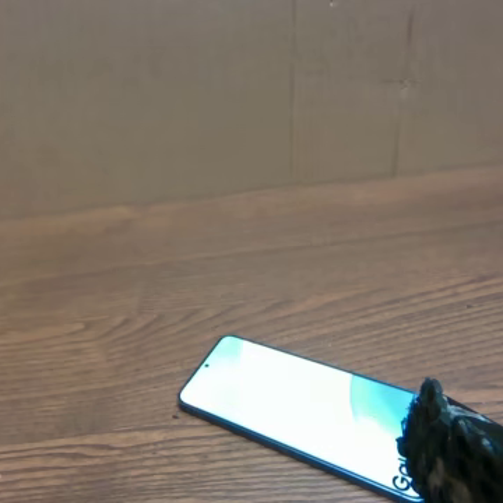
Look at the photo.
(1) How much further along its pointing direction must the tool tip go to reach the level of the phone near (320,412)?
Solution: 0.143 m
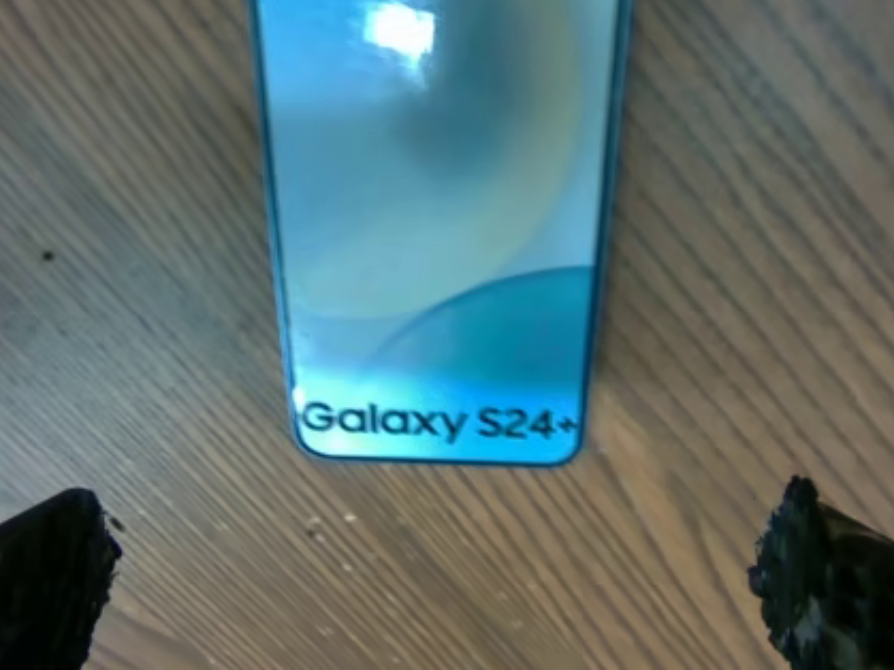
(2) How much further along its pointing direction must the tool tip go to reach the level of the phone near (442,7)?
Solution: 0.078 m
